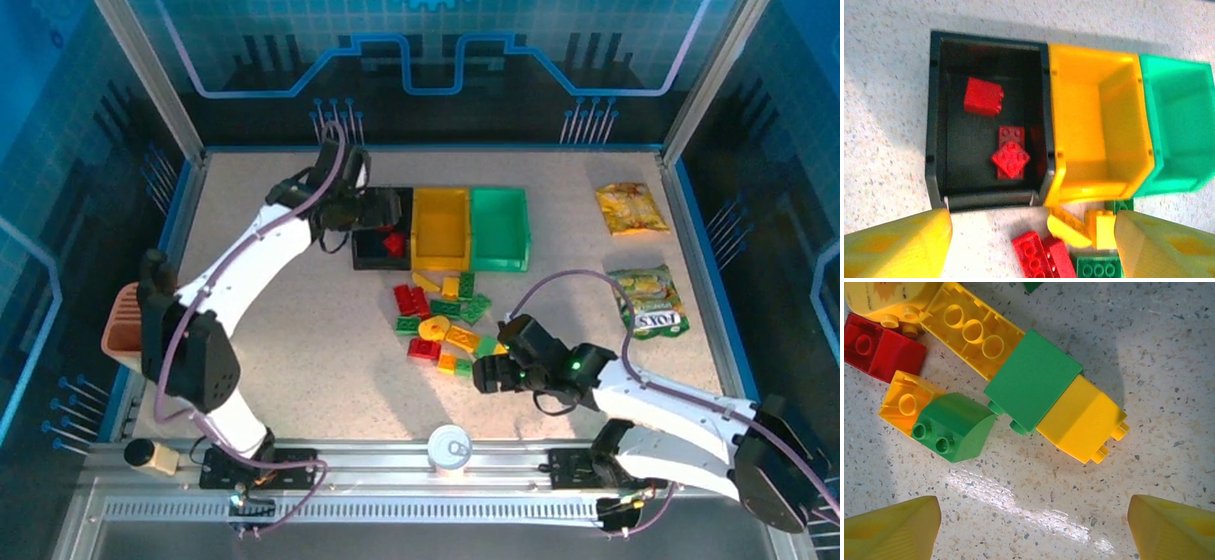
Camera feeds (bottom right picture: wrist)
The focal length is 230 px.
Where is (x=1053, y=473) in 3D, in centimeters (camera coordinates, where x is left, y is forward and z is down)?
(-1.3, 13.4, 2.9)

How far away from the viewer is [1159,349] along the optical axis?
11.9cm

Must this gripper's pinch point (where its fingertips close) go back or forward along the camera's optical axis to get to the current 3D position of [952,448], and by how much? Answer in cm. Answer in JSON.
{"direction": "forward", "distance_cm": 2.4}

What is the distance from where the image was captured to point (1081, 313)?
0.13 metres

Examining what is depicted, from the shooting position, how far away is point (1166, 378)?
118 mm

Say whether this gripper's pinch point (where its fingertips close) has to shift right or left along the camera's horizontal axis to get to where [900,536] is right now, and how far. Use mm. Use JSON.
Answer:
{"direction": "left", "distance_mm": 40}

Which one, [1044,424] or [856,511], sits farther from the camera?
[856,511]

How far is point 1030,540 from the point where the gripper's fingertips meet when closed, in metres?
0.06

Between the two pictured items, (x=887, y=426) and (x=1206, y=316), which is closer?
(x=1206, y=316)

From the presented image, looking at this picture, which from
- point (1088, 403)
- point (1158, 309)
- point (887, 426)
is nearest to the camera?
point (1088, 403)

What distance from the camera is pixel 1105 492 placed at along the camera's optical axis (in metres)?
0.13

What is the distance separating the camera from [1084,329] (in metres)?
0.13

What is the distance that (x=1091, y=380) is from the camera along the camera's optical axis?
0.13 meters

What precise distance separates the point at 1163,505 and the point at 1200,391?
0.227 feet

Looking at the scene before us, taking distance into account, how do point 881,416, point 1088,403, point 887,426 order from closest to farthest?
point 1088,403
point 881,416
point 887,426

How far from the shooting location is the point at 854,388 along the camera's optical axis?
0.18 m

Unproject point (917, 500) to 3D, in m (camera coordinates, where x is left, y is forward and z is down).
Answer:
(0.042, 0.083, 0.029)

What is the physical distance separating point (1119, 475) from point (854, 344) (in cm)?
18.8

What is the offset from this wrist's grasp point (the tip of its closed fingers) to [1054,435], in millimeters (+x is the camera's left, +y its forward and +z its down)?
(-10, 9, -29)

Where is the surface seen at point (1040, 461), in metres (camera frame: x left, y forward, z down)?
(-0.006, 0.136, 0.023)

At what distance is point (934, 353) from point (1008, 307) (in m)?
0.06

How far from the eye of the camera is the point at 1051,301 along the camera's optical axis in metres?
0.13

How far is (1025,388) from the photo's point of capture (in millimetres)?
105

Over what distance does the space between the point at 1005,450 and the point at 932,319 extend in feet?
0.29

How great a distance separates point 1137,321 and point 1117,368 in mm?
27

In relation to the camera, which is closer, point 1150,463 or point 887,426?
point 1150,463

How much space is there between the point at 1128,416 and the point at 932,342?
0.14 m
